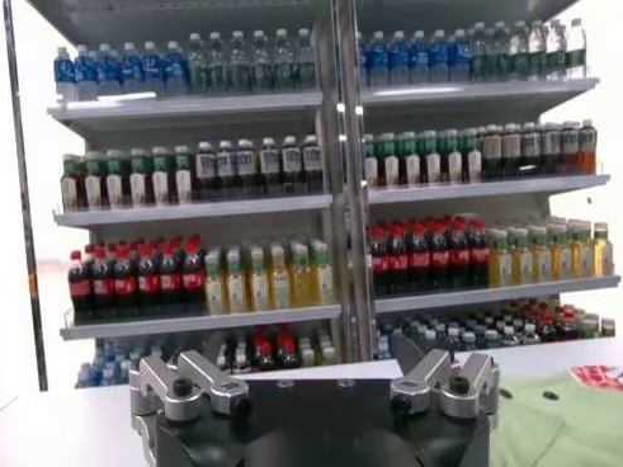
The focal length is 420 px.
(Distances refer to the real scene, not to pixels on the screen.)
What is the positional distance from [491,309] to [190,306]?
45.53 inches

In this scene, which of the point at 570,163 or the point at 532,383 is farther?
the point at 570,163

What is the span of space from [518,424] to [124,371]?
47.11 inches

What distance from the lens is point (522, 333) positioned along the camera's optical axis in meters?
1.48

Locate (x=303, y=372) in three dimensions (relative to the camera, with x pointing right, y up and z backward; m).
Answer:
(-0.012, -0.210, -0.629)

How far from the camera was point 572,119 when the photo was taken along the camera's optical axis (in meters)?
2.03

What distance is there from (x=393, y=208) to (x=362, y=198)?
47.2 cm

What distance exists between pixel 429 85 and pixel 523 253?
658 millimetres

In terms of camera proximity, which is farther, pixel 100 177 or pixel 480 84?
pixel 480 84

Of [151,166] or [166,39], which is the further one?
[166,39]

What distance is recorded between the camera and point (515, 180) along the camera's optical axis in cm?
145.3

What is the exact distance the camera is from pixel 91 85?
51.38 inches

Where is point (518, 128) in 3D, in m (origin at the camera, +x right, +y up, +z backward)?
(0.708, 0.359, -1.492)

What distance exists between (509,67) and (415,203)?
571 mm

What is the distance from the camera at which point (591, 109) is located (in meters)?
2.09

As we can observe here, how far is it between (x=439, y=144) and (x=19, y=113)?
1.31 m

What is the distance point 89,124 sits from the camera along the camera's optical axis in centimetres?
141.5

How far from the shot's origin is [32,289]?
114.1cm

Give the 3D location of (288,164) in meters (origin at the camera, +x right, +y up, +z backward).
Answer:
(-0.077, 0.225, -1.373)

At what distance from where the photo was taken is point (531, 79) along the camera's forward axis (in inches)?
60.69

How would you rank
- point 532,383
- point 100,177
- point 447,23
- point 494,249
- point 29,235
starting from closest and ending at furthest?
point 532,383
point 29,235
point 100,177
point 494,249
point 447,23

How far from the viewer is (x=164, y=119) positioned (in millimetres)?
1425

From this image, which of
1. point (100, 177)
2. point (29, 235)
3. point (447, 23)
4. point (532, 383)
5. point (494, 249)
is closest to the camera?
point (532, 383)
